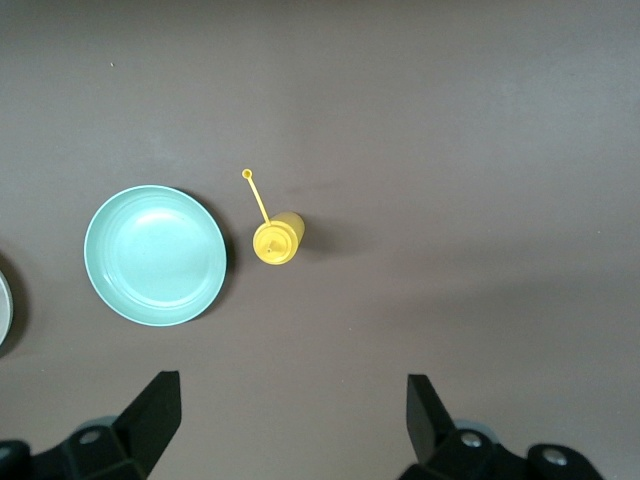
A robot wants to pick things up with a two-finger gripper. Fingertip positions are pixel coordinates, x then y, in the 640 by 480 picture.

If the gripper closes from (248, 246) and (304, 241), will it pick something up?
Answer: Yes

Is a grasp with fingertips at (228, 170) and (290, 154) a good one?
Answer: No

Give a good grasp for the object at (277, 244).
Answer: [[240, 241], [311, 234]]

